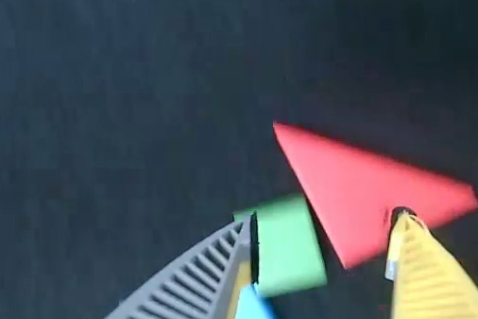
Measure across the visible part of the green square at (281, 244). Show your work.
Physical span ≈ 4.2 cm
Opposite edges: (268, 203), (296, 290)
Apparent span = √((296 − 268)² + (290 − 203)²) = 91 px
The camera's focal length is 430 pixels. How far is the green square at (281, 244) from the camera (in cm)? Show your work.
Distance from the camera = focal length × physical span ÷ apparent span = 430 × 4.2 ÷ 91 = 19.8 cm
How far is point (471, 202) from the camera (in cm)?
19.2
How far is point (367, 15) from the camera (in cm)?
18.1
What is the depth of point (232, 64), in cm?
18.9
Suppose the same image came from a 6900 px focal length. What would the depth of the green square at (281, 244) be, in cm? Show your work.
Distance from the camera = focal length × physical span ÷ apparent span = 6900 × 4.2 ÷ 91 = 318.5 cm
